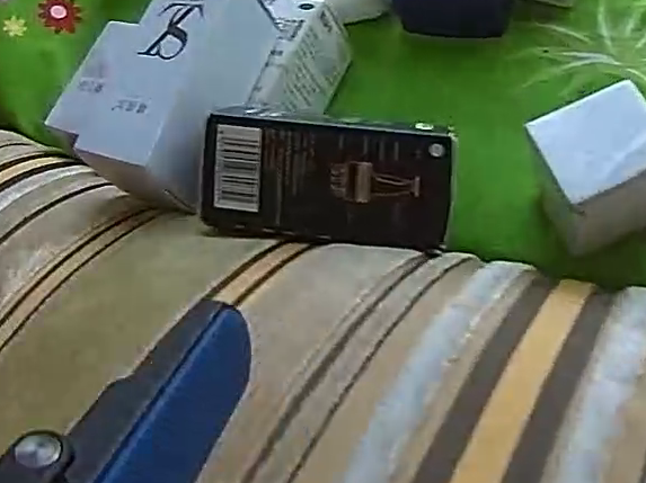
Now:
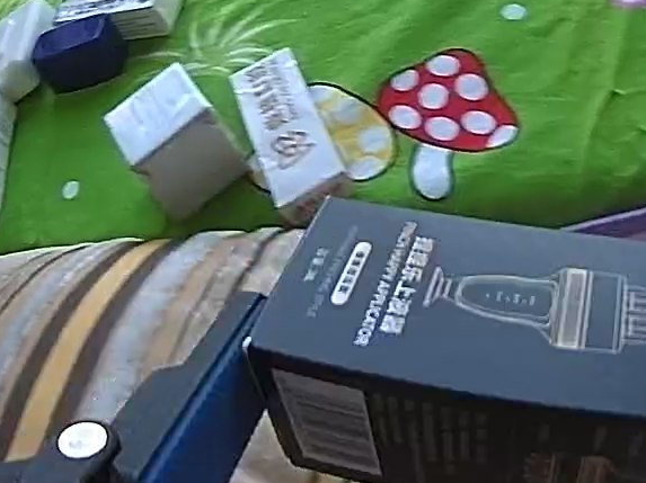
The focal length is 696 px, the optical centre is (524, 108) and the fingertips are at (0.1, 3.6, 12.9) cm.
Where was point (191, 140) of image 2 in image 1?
out of view
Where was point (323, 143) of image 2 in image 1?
out of view
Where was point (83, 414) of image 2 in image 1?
out of view
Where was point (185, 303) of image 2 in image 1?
out of view
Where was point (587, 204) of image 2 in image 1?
out of view
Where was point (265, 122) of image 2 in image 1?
out of view
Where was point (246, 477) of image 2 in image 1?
out of view
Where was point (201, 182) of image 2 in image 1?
[623, 220]
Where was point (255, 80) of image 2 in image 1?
out of view
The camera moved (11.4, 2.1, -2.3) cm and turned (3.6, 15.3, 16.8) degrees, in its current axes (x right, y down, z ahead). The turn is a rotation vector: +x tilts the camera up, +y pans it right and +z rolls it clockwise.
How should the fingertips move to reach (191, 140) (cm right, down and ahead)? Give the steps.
Same point in image 1: out of view, so can't triangulate
Depth: about 24.2 cm
Right of the camera: about -12.6 cm
Down from the camera: about 1.2 cm
Offset = (right, down, depth) - fingertips = (-12.6, 1.2, 24.2) - (0.1, 3.6, 12.9) = (-12.7, -2.4, 11.3) cm
Would the fingertips close on that exact spot? no
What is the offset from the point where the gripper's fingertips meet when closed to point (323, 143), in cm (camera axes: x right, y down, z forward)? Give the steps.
Same point in image 1: out of view, so can't triangulate
Depth: about 25.9 cm
Right of the camera: about -7.7 cm
Down from the camera: about 1.4 cm
Offset = (right, down, depth) - fingertips = (-7.7, 1.4, 25.9) - (0.1, 3.6, 12.9) = (-7.8, -2.2, 13.0) cm
Would the fingertips close on that exact spot? no
